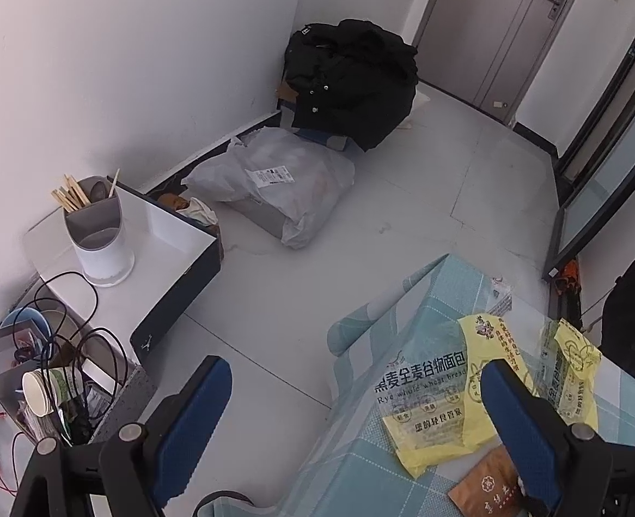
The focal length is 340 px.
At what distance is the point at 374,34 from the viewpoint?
0.832 meters

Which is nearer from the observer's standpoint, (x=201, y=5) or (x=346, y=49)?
(x=201, y=5)

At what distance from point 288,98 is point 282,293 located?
68.5cm

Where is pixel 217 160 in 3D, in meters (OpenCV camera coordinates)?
(-0.259, -0.250, 0.809)

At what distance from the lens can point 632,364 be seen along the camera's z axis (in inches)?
15.07

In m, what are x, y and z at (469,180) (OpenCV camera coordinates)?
(0.637, -0.337, 1.292)

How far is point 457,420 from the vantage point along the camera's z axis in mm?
205

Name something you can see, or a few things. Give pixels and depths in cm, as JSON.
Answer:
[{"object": "brown sachet", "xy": [488, 492], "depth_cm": 18.0}, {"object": "grey plastic parcel", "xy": [277, 185], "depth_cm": 80.6}, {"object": "white chopstick holder", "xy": [98, 234], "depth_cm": 49.7}]

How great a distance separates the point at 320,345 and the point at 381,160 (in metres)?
0.800

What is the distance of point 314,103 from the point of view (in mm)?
861

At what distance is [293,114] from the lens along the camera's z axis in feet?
3.794

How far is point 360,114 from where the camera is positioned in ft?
2.931

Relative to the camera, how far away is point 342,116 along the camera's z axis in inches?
35.11

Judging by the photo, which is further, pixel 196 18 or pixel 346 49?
pixel 346 49

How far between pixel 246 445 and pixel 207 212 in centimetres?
47.4

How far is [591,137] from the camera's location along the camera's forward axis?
139.7 centimetres

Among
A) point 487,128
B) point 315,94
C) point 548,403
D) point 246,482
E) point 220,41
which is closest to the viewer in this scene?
point 548,403

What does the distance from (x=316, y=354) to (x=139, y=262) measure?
0.415 metres
